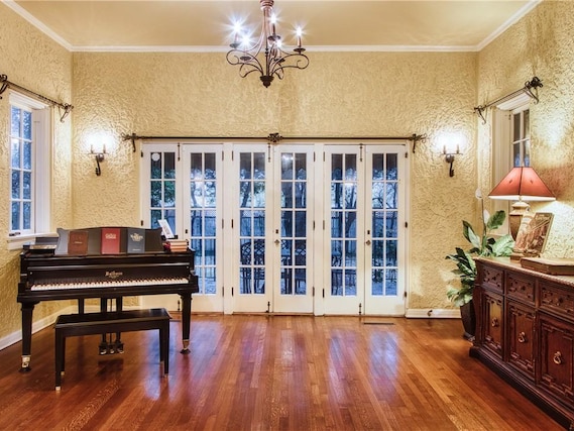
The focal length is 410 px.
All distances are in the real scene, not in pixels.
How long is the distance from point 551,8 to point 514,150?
1.53 meters

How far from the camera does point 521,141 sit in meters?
4.72

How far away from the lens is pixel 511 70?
4.60 metres

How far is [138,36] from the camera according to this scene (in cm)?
497

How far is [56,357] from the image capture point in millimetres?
3123

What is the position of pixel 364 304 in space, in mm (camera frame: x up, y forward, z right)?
(-1160, 5448, 1012)

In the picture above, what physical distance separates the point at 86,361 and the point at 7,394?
2.35 feet

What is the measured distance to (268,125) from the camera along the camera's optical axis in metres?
5.38

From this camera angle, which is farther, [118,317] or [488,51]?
[488,51]

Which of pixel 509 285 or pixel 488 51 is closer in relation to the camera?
pixel 509 285

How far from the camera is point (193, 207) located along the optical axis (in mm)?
5414

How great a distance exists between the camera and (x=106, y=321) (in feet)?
10.9

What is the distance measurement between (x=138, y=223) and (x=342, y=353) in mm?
3064

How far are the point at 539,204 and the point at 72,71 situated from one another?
562 centimetres

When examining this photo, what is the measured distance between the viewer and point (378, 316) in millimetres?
5422

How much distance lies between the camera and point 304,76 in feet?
17.6

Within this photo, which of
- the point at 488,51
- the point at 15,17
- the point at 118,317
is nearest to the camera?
the point at 118,317

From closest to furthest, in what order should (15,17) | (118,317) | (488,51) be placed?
(118,317), (15,17), (488,51)

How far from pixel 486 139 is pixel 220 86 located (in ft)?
11.1

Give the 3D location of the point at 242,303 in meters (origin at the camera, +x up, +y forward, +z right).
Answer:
(-1.15, 5.44, -0.59)

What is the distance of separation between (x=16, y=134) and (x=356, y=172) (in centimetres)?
401

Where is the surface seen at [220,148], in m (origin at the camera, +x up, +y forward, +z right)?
(0.87, 5.40, -0.87)
